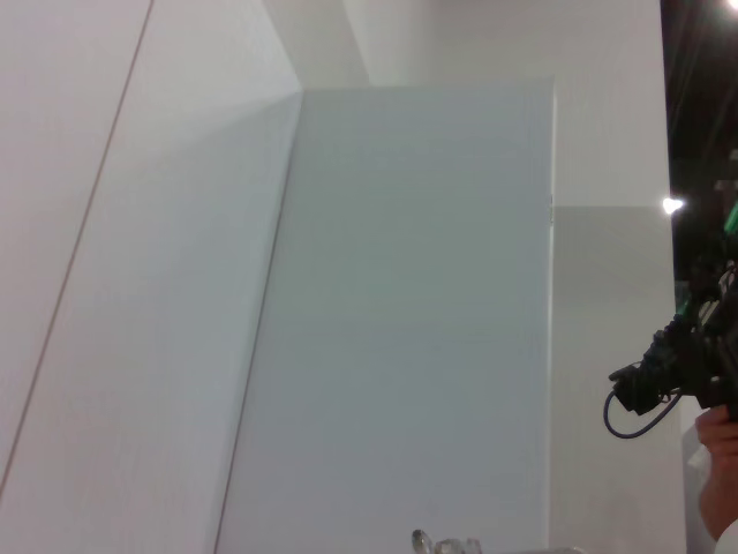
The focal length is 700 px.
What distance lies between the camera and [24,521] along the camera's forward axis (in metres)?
0.531

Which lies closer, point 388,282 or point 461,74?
point 388,282

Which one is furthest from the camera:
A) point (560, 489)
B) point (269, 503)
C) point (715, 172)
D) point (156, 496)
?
point (715, 172)

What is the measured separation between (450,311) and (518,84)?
36.1cm

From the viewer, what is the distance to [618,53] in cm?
223.5

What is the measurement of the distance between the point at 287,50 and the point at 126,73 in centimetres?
46.8

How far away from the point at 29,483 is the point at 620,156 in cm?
191.9

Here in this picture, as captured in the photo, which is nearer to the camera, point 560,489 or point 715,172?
point 560,489

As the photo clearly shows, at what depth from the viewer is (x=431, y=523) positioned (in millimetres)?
801

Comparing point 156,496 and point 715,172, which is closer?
point 156,496

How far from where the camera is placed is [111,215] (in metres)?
0.634

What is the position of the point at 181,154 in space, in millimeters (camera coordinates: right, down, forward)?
(-193, -135, 755)

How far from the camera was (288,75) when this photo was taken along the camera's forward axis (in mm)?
1058

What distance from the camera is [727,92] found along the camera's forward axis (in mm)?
4275

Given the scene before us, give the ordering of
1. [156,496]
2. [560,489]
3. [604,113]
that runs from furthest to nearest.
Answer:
1. [604,113]
2. [560,489]
3. [156,496]

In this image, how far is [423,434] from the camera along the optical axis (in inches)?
33.20

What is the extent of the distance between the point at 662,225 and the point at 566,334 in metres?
0.416

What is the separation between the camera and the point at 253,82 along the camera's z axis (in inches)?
36.64

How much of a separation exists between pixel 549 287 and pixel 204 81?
1.602ft

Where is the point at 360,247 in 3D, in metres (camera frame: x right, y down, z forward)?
(-0.002, -0.045, 0.962)

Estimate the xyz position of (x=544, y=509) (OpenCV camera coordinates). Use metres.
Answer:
(0.205, 0.256, 0.791)

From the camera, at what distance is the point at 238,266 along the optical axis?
0.887m

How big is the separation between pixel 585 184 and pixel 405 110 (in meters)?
1.183
